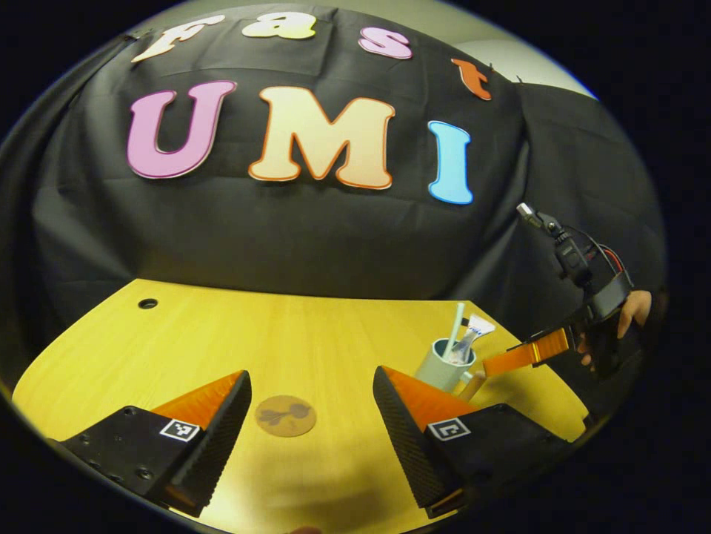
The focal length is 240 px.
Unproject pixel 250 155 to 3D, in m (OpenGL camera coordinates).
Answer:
(-0.221, 0.286, -0.436)

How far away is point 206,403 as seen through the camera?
79 millimetres

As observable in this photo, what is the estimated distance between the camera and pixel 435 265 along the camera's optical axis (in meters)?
0.676

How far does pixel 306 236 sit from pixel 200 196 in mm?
282

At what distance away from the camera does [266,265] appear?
0.557 metres

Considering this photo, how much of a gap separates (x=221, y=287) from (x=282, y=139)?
44.9cm

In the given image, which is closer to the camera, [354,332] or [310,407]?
[310,407]

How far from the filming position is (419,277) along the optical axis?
2.230 feet

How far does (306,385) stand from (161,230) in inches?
20.73

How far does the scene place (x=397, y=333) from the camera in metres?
0.512

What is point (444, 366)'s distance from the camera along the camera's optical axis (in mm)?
289

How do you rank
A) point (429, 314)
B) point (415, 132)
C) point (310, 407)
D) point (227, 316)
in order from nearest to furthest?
point (310, 407), point (227, 316), point (415, 132), point (429, 314)

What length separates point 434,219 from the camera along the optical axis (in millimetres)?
614

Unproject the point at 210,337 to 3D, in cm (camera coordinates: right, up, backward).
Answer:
(-26.3, -14.9, -36.1)

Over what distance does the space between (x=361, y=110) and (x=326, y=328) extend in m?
0.583

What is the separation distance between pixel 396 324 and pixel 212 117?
27.86 inches

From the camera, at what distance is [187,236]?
0.467 metres

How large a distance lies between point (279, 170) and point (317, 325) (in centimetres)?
39.8

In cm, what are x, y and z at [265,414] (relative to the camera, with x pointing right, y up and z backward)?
(-10.8, -22.1, -23.7)

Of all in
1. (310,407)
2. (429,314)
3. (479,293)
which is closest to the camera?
(310,407)

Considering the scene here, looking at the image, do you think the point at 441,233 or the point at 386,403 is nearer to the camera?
the point at 386,403

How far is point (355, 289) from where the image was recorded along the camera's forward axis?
25.46 inches

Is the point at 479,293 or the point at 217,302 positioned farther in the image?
the point at 479,293
